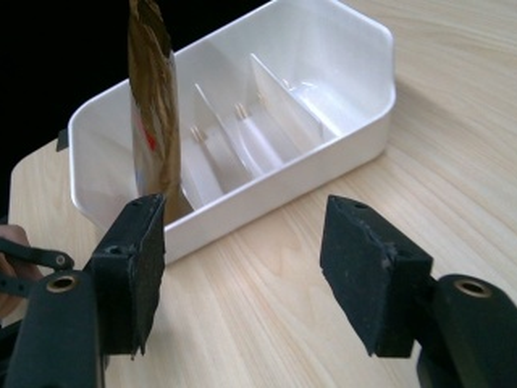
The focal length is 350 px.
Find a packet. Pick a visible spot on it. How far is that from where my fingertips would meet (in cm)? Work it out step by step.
Where the fingertips would meet: pixel (237, 214), depth ~ 11.2 cm
Packet: pixel (155, 144), depth ~ 23.1 cm
Forward = object depth - fingertip depth = 23.1 - 11.2 = 11.9 cm
Right of the fingertips ~ -4.4 cm
Down from the fingertips ~ -3.9 cm
Distance = sqrt(forward**2 + right**2 + down**2) = sqrt(11.9**2 + (-4.4)**2 + (-3.9)**2) = 13.3 cm
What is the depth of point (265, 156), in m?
0.320
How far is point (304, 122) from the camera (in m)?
0.277
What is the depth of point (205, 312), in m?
0.252
